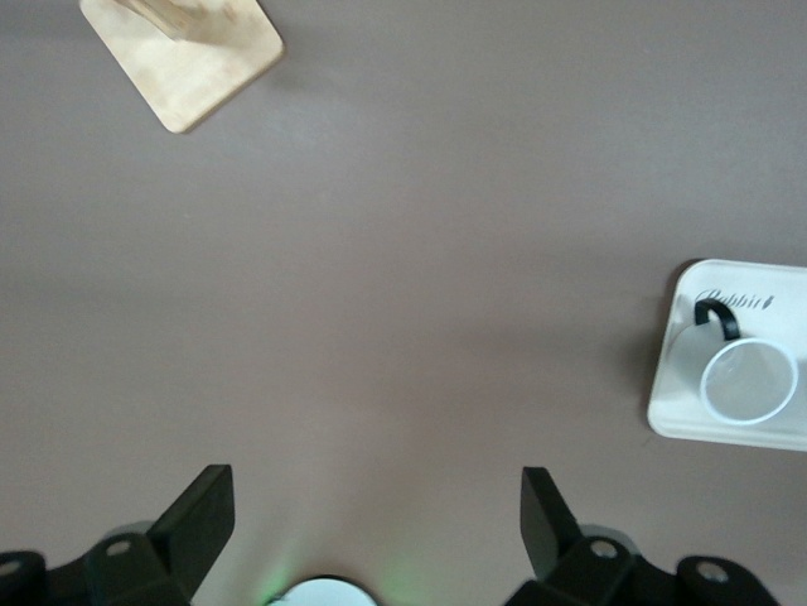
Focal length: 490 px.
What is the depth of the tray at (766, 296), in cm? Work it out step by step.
Real span ≈ 22.3 cm
Edge pixels: (726, 442), (743, 262)
Span in pixels = √((743 − 726)² + (442 − 262)²) = 181 px
Depth = focal length × real span / span in pixels = 490 × 22.3 / 181 = 60.4 cm
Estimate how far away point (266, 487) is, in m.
0.653
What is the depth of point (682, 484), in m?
0.623
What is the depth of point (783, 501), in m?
0.623
